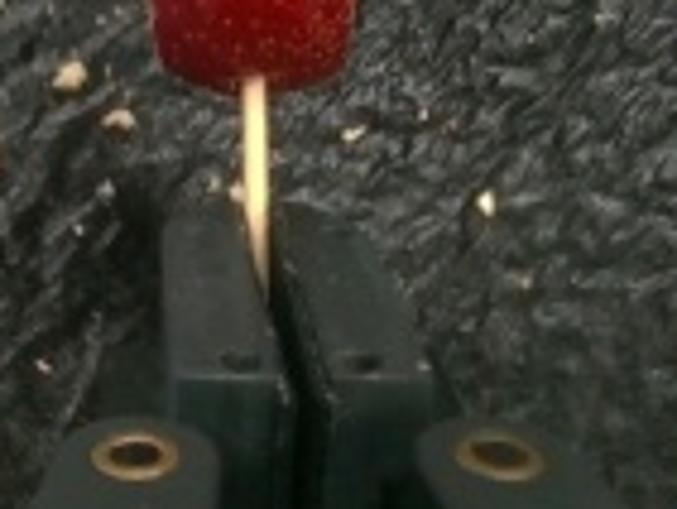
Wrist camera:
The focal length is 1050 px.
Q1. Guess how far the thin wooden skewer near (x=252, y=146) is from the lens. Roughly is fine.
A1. 105 mm

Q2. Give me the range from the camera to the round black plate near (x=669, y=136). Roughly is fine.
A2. 169 mm

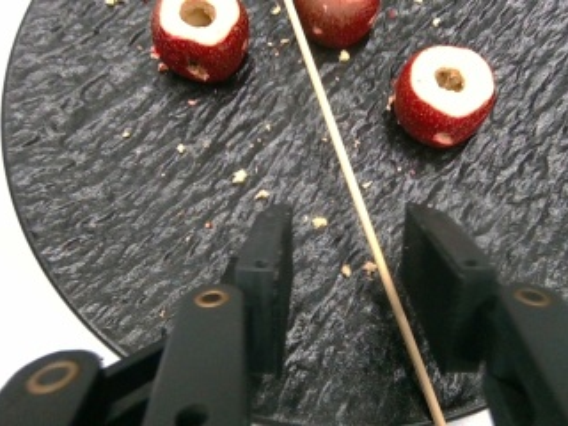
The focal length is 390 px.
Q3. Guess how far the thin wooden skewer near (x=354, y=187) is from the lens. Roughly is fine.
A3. 118 mm

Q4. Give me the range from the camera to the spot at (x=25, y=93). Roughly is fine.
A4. 123 mm

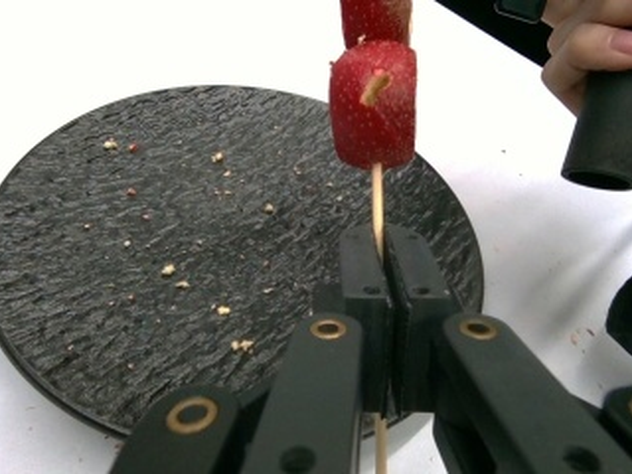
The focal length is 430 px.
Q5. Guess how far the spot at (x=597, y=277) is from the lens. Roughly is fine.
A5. 240 mm

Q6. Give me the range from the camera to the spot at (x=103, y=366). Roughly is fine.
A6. 140 mm

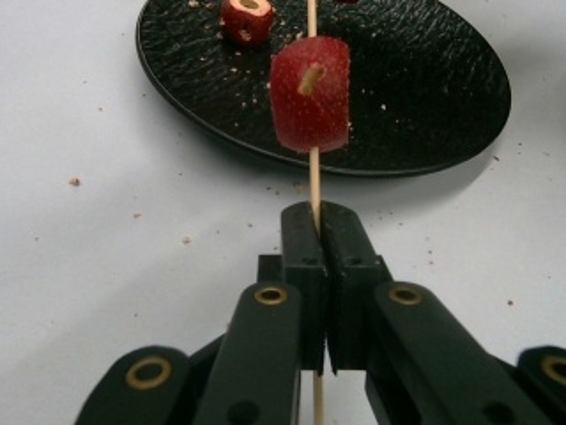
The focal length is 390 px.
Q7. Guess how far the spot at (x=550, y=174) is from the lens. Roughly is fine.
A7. 210 mm

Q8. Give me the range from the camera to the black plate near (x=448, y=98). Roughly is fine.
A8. 215 mm

